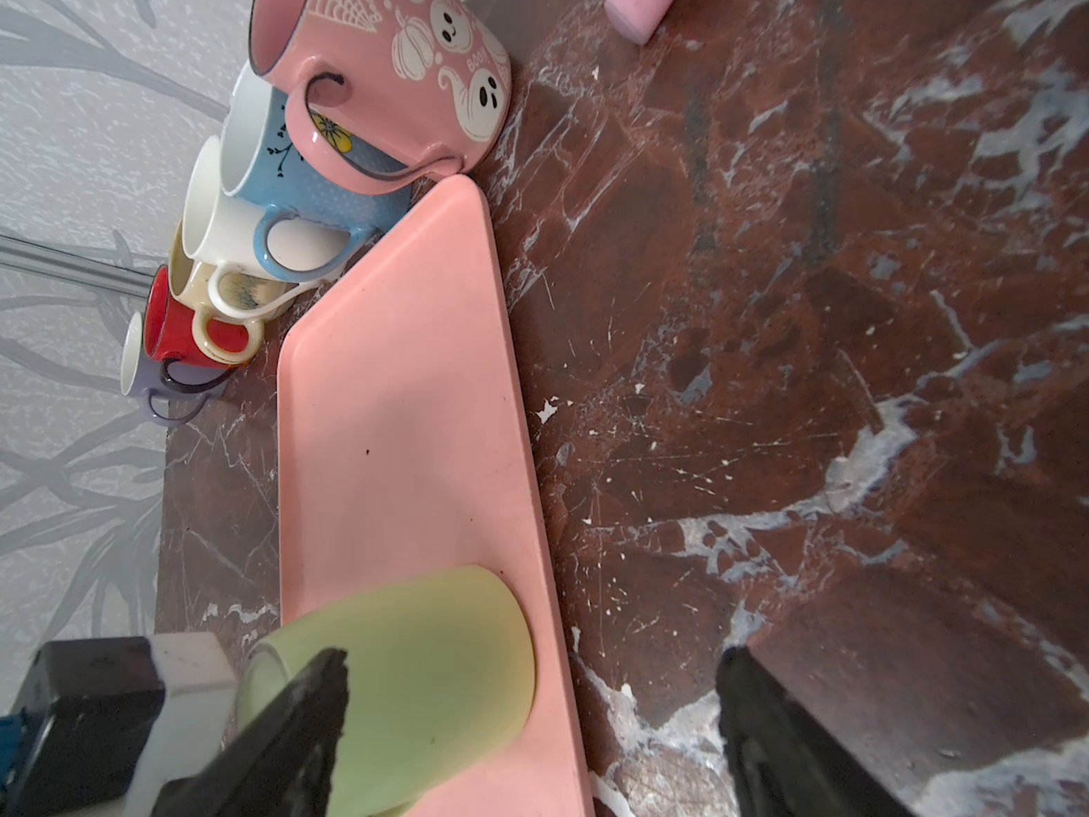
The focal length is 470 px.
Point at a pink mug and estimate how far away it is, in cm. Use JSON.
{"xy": [378, 51], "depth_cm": 22.1}
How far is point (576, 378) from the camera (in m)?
0.23
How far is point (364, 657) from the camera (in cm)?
17.2
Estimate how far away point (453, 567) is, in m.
0.27
